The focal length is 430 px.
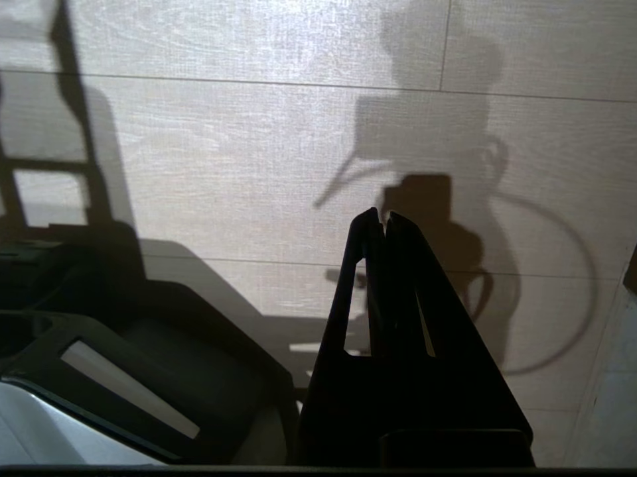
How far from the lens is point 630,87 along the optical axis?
0.397 m

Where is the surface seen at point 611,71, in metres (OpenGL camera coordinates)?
(0.284, 0.163, -0.394)

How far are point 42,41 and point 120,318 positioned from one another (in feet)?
0.952

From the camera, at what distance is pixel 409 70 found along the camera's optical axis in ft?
1.351

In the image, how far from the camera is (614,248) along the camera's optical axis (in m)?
0.457

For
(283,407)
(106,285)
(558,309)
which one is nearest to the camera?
(558,309)

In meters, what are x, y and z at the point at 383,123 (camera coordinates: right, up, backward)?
(0.067, 0.117, -0.432)

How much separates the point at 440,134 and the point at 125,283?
0.399m

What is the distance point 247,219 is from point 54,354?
9.09 inches

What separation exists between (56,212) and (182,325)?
19.0 centimetres

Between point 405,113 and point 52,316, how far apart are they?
354mm

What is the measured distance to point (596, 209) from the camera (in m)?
0.443

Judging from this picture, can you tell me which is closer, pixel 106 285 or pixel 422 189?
pixel 422 189

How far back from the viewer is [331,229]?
0.480 metres

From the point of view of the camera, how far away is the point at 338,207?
1.540ft

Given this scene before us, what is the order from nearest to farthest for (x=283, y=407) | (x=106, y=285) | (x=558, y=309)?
(x=558, y=309), (x=106, y=285), (x=283, y=407)

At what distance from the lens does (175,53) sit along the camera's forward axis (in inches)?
16.81

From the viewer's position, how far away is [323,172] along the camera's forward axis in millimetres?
457

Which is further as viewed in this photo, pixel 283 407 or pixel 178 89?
pixel 283 407

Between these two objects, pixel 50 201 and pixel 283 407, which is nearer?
pixel 50 201

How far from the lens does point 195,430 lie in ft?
1.123

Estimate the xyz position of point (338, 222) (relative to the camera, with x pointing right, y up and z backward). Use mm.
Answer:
(23, 18, -476)

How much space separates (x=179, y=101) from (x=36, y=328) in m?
0.243
